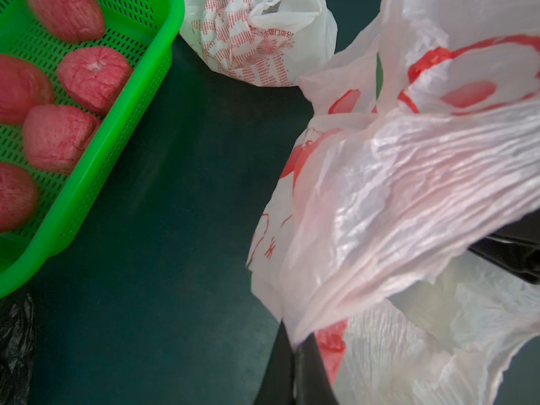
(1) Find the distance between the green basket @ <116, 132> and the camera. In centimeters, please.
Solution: 25.5cm.
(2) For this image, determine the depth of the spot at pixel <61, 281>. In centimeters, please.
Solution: 31.3cm.
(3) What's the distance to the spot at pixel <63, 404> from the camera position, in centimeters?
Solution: 29.6cm.
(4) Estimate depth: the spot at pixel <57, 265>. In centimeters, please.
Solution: 31.5cm.
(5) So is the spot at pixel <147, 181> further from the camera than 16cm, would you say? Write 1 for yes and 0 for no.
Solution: 1
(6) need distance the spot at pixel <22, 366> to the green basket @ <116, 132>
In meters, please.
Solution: 0.239m.
